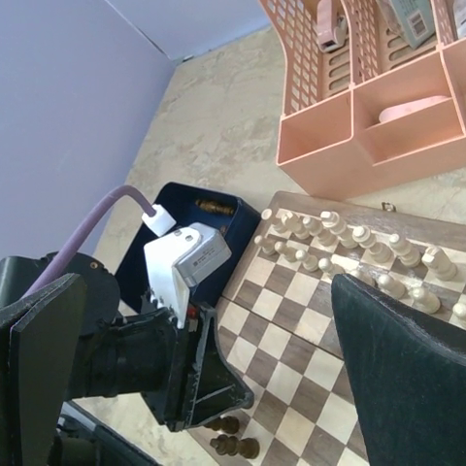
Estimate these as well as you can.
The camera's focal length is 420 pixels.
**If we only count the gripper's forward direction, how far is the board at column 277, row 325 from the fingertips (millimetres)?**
115

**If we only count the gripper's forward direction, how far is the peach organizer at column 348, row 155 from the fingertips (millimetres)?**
231

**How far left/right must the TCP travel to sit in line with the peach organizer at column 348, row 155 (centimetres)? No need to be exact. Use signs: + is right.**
+13

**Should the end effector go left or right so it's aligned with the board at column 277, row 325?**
right

